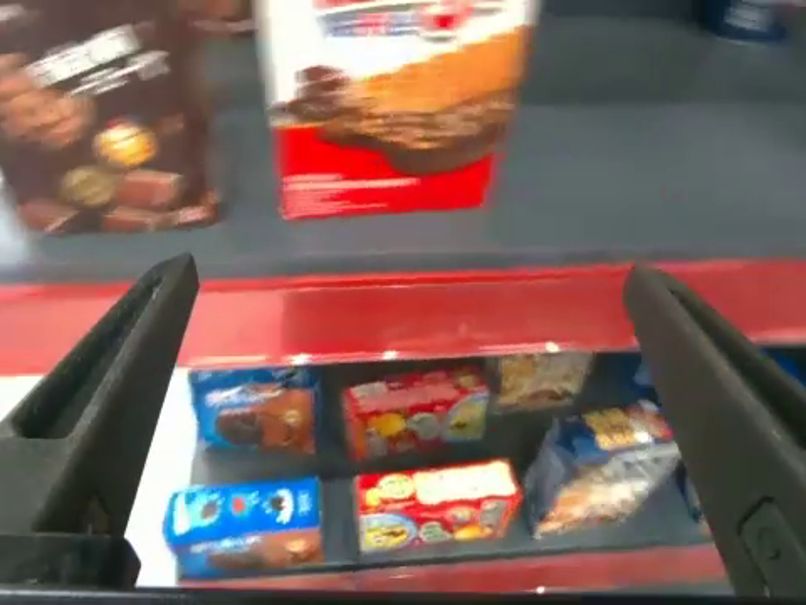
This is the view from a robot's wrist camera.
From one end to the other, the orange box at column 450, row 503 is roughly 145 mm.
